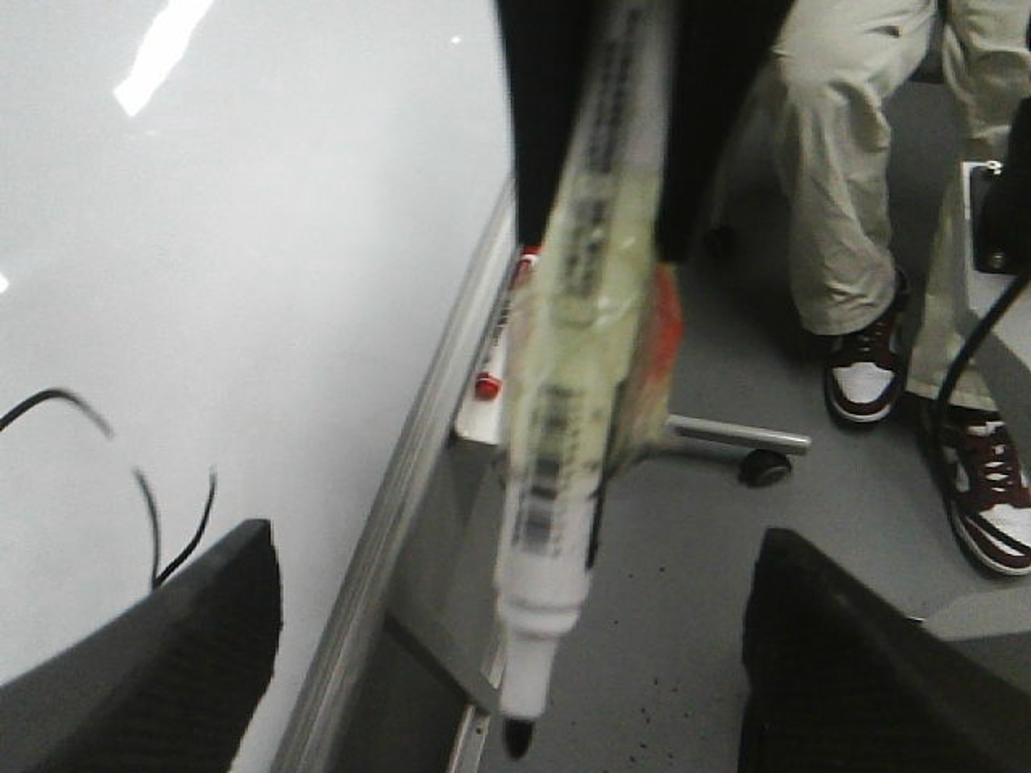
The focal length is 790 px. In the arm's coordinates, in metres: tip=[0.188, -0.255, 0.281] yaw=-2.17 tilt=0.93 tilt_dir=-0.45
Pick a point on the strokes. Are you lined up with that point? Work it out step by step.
Strokes: at (157, 522)
Where the gripper would land, going straight down: (514, 580)
Error right in the picture ≈ -0.130 m
Error up in the picture ≈ 0.053 m
Picture right, in the arm's axes = (cos(yaw), sin(yaw)) = (cos(-2.17), sin(-2.17)) = (-0.564, -0.826)
Picture up, in the arm's axes = (-sin(yaw), cos(yaw)) = (0.826, -0.564)
Move = error right × picture right + error up × picture up = -0.130 × (-0.564, -0.826) + 0.053 × (0.826, -0.564) = (0.117, 0.077) m
New position = tip + move = (0.188, -0.255) + (0.117, 0.077) = (0.305, -0.178) m
Distance to move = √(0.117² + 0.077²) = 0.140 m
Lined up (within 0.02 m)? 0.140 ≥ 0.02, so no
